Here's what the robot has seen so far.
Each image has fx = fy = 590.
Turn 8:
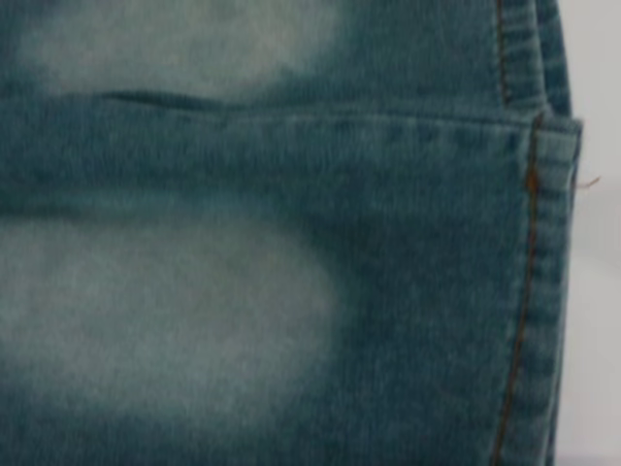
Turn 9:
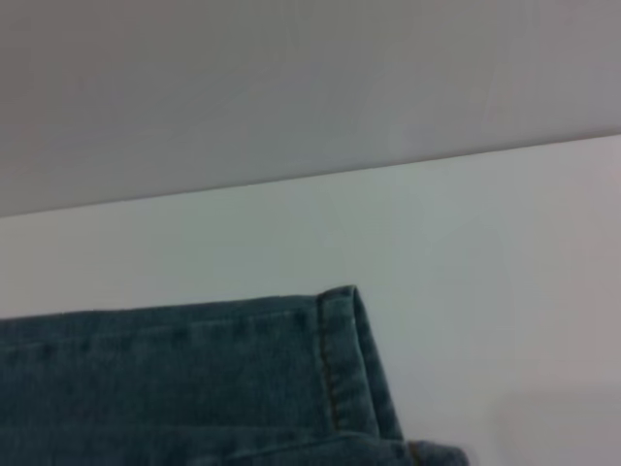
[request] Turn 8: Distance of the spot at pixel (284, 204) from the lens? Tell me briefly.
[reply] 10.3 in from the camera.
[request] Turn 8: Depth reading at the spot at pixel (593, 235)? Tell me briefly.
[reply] Looks like 9.9 in.
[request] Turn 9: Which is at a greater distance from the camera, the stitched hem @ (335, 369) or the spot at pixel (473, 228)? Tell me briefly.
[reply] the spot at pixel (473, 228)
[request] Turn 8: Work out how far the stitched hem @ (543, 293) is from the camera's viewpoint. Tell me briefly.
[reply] I'd say 9.2 in.
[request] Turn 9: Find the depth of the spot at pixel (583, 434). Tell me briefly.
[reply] Around 9.7 in.
